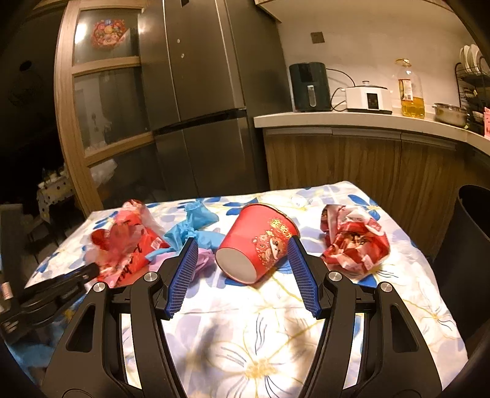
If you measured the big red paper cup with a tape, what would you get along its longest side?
Approximately 9.7 centimetres

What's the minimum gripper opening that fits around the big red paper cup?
Approximately 6.2 centimetres

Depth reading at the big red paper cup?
Approximately 17.9 centimetres

